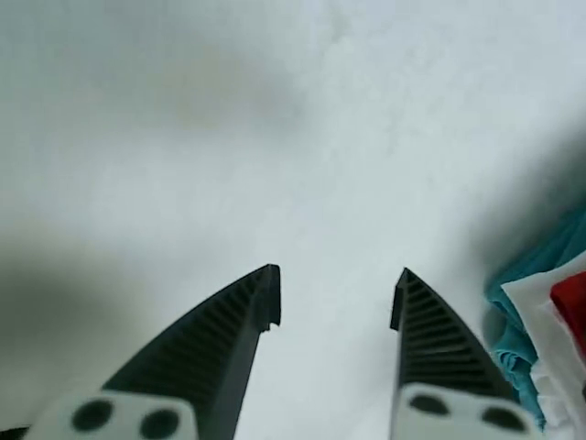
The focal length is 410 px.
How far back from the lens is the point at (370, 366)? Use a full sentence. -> The z-distance from the camera to the point at (370, 366) is 209 mm.
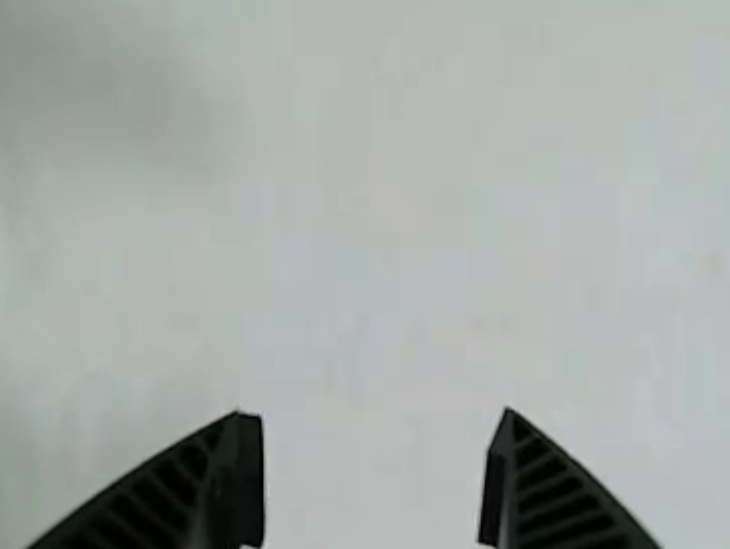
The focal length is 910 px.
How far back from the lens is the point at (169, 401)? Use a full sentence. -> The z-distance from the camera to the point at (169, 401) is 193 mm.
